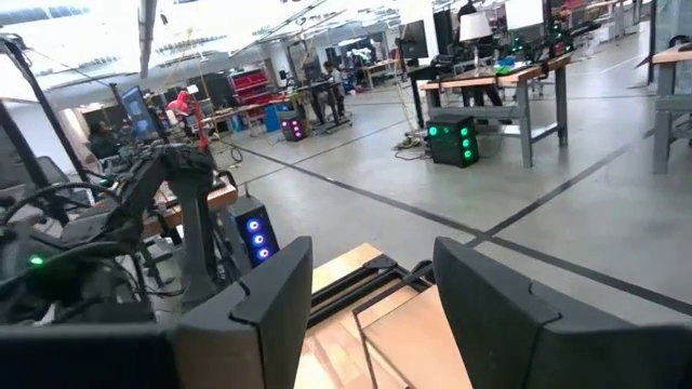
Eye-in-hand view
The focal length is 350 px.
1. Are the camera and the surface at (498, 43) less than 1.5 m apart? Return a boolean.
False
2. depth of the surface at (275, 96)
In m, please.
5.917 m.
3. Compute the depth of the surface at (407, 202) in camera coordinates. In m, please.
3.128 m.
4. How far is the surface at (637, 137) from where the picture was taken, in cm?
316.6 cm.
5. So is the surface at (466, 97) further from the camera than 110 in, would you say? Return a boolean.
True
